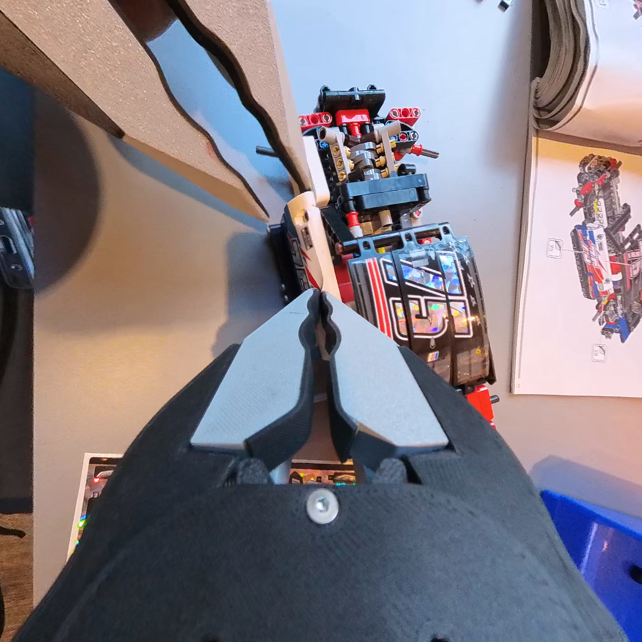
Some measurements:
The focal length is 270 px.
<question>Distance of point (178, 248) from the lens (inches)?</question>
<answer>Roughly 7 inches from the viewpoint.</answer>
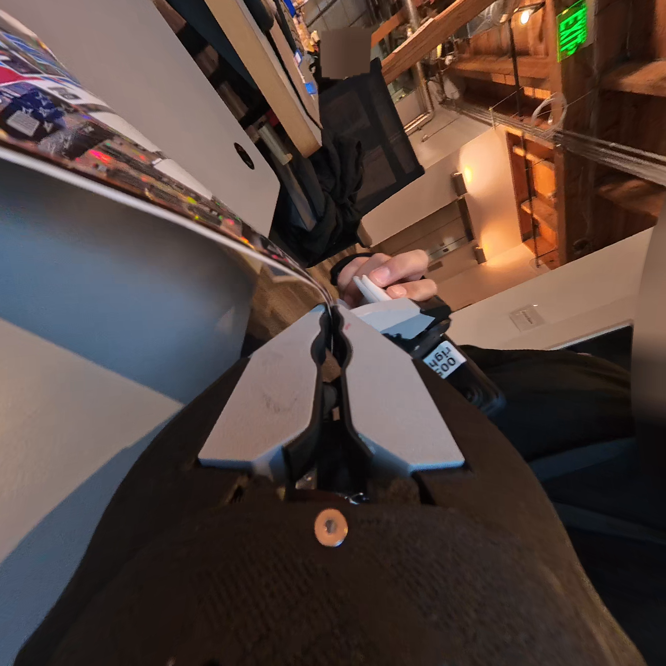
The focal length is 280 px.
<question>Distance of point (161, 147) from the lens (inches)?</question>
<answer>Roughly 8 inches from the viewpoint.</answer>
